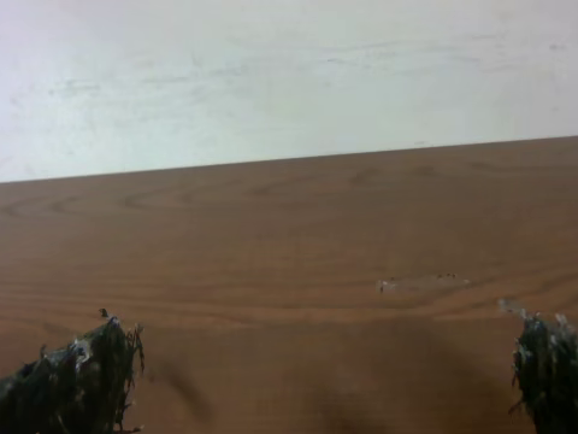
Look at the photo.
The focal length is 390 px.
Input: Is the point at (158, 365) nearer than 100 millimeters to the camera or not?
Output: No.
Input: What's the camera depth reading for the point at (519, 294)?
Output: Roughly 316 millimeters.
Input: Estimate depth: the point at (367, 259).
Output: I'd estimate 387 millimeters.
